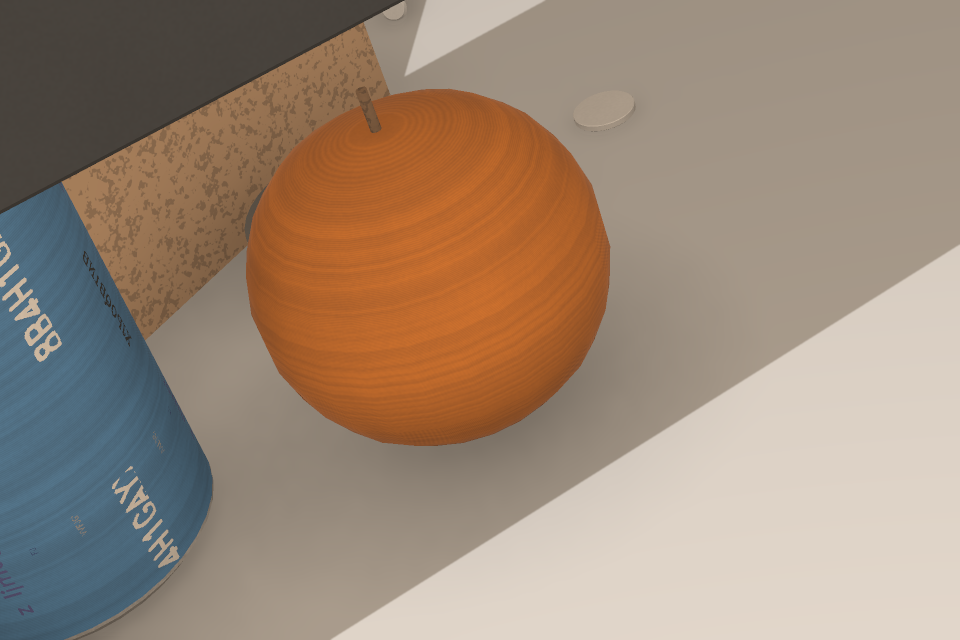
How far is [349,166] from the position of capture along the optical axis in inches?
14.15

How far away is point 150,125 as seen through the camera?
0.786 feet

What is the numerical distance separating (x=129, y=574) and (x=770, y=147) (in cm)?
20.3

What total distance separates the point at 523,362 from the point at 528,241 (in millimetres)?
26

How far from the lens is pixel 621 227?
1.464 feet

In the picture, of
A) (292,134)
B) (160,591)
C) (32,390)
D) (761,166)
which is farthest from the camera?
(292,134)

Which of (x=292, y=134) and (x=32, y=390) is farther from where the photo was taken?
(x=292, y=134)

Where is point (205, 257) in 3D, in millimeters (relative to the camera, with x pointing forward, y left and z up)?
(481, 78, 18)

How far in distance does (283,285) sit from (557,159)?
0.07m

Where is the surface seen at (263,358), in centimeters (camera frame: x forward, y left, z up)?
(44.6, 5.7, -1.0)

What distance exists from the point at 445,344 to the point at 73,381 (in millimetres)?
78

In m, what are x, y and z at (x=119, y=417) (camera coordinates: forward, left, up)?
(0.365, 0.078, -0.021)

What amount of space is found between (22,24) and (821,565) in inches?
7.57

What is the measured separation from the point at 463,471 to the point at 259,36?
168mm

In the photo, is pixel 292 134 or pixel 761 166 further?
pixel 292 134

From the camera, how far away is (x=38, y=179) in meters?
0.23

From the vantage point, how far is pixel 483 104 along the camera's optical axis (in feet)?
1.23

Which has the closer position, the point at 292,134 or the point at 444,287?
the point at 444,287

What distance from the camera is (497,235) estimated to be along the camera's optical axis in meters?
0.35

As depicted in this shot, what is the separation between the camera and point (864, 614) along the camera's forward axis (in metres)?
0.33

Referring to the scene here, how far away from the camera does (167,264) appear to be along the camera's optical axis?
470mm

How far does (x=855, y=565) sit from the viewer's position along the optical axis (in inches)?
13.17

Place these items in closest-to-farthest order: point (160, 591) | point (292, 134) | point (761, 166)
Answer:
point (160, 591) < point (761, 166) < point (292, 134)
